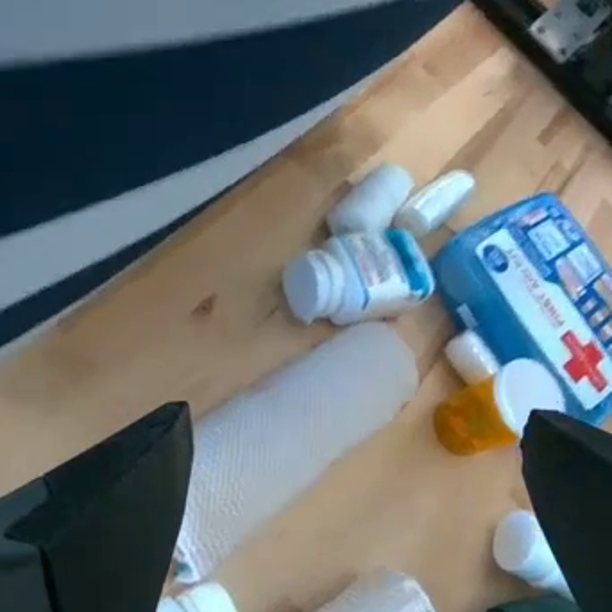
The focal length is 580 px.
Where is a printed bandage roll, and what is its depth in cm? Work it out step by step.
Location: (294, 421)
Opposite edges: (237, 396), (311, 484)
Size in pixels = sqrt((311 - 237)^2 + (484 - 396)^2) = 115 px
Actual size: about 5.8 cm
Distance = focal length * actual size / size in pixels = 580 * 5.8 / 115 = 29.3 cm
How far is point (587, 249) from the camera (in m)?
0.466
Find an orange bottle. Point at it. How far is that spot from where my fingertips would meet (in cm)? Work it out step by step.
Where the fingertips would meet: at (359, 428), depth: about 11.0 cm
Orange bottle: at (482, 417), depth: about 35.4 cm
Forward = object depth - fingertip depth = 35.4 - 11.0 = 24.4 cm
Right of the fingertips: about 9.8 cm
Down from the fingertips: about 3.6 cm
Total distance = sqrt(forward^2 + right^2 + down^2) = sqrt(24.4^2 + 9.8^2 + 3.6^2) = 26.5 cm
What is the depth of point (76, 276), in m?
0.224
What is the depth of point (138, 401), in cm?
30.2
